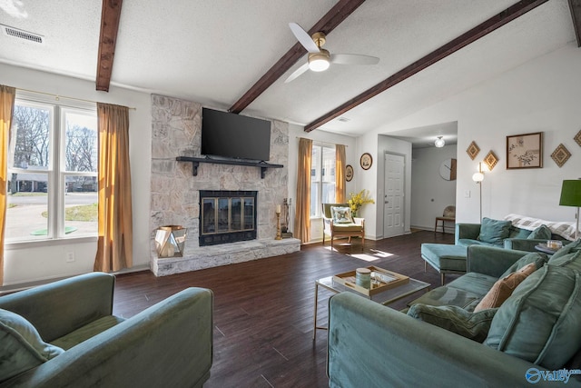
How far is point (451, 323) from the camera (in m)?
1.115
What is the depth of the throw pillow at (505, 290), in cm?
139.2
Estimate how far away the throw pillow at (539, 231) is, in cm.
325.2
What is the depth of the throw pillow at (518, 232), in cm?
370.1
